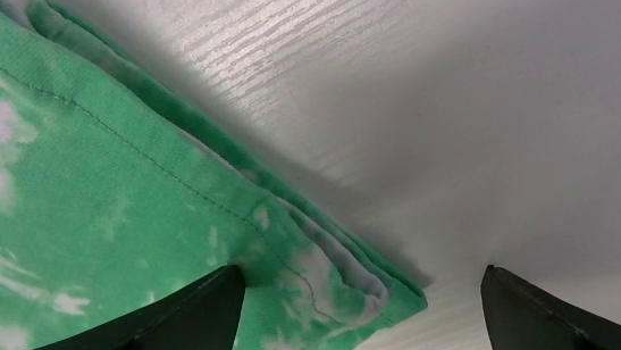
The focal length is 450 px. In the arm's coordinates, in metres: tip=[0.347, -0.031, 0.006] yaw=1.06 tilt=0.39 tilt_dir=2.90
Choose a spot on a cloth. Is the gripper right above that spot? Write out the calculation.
Cloth: at (129, 196)
Spot straight below the gripper: (359, 276)
Gap right in the picture ≈ -0.071 m
Gap up in the picture ≈ 0.029 m
Picture right, in the arm's axes = (cos(yaw), sin(yaw)) = (cos(1.06), sin(1.06)) = (0.489, 0.872)
Picture up, in the arm's axes = (-sin(yaw), cos(yaw)) = (-0.872, 0.489)
Move = gap right × picture right + gap up × picture up = -0.071 × (0.489, 0.872) + 0.029 × (-0.872, 0.489) = (-0.060, -0.048) m
New position = tip + move = (0.347, -0.031) + (-0.060, -0.048) = (0.287, -0.079) m
Length of the move = √((-0.060)² + (-0.048)²) = 0.077 m
Lined up (within 0.02 m)? 0.077 ≥ 0.02, so no
